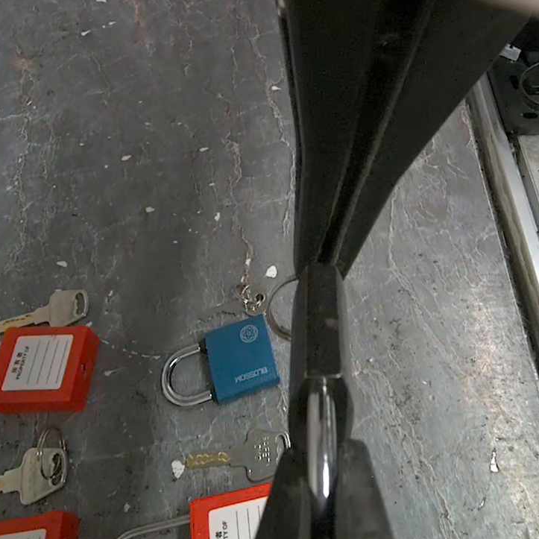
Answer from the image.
### If the blue padlock @ (238, 344) is tapped gently on its left side as the camera sees it, so it shifts a bit, are the silver key @ (65, 307) and the blue padlock @ (238, 344) closer together or further apart afterwards?
further apart

### In a copy of this image mirrored left-to-right, is the silver key @ (65, 307) to the left or right of the blue padlock @ (238, 344)?
right

### Which border of the frame, left or right, lies furthest from the red padlock @ (45, 363)?
right

